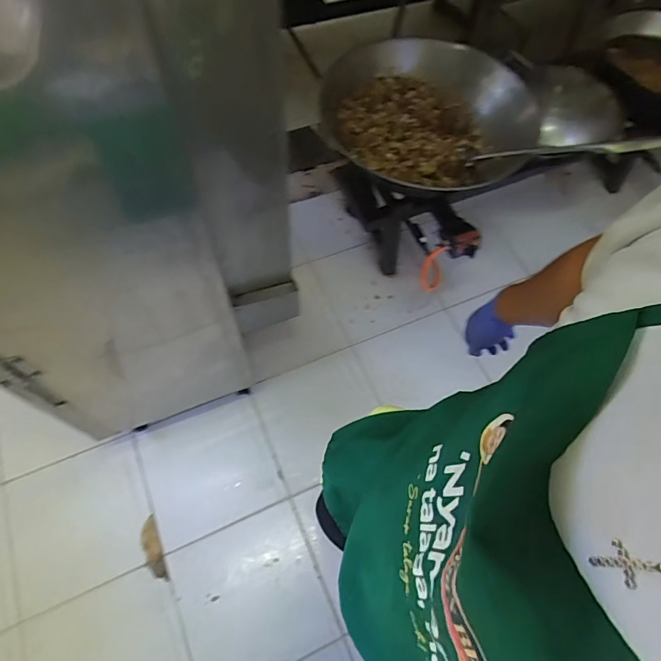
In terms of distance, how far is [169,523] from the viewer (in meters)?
1.348

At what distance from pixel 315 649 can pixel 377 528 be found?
38.32 inches

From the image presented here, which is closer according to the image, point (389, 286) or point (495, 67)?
point (495, 67)

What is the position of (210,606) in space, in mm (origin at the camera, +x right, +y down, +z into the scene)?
(-334, 768, 1254)

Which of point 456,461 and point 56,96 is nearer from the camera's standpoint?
point 456,461

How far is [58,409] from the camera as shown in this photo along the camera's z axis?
3.522 ft

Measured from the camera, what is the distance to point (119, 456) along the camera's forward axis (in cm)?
140.4

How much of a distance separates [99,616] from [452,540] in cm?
132.7

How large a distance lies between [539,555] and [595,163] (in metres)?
2.053

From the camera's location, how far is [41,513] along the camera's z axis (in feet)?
4.404

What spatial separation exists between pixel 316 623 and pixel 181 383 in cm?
76.3

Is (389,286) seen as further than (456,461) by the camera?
Yes

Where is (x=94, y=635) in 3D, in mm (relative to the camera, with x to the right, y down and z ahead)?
(-638, 822, 1216)

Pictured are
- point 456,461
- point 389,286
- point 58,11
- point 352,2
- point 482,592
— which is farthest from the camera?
point 352,2

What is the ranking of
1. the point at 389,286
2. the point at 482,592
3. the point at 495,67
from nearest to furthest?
1. the point at 482,592
2. the point at 495,67
3. the point at 389,286

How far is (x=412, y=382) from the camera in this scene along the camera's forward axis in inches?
61.70

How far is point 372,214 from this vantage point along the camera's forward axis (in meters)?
1.521

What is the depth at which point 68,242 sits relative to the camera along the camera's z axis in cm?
195.4

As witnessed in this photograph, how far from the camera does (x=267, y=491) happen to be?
55.11 inches

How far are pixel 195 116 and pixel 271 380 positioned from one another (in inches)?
34.55

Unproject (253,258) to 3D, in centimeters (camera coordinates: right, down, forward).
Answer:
(-28.0, -26.2, 163.1)

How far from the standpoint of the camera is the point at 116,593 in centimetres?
126.5

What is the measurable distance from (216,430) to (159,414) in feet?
0.669
